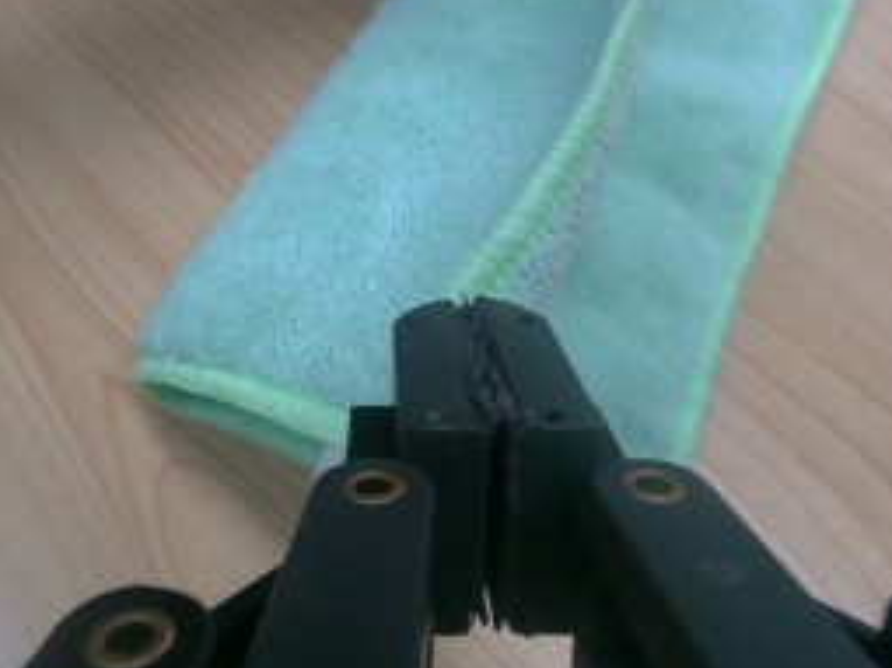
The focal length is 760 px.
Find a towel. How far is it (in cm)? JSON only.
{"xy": [529, 155], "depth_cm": 21.4}
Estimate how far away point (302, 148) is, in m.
0.23
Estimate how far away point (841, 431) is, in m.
0.17
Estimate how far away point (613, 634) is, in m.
0.07
